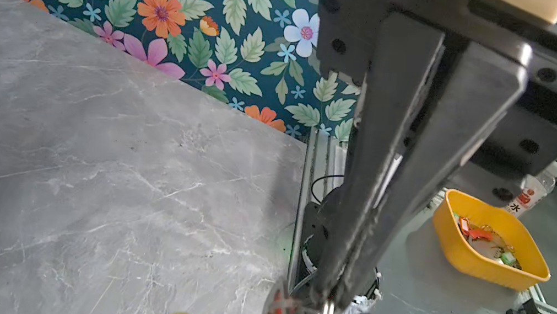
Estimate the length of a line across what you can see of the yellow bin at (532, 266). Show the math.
True span ≈ 26.1 cm
Opposite edges: (433, 220), (548, 268)
Span in pixels = √((548 − 433)² + (268 − 220)²) = 125 px
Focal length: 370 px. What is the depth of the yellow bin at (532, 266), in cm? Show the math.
Depth = focal length × true span ÷ span in pixels = 370 × 26.1 ÷ 125 = 77.3 cm
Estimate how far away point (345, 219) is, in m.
0.10
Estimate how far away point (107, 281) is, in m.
0.40
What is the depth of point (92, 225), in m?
0.44
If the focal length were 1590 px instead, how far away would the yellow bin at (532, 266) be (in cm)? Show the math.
Depth = focal length × true span ÷ span in pixels = 1590 × 26.1 ÷ 125 = 332.0 cm
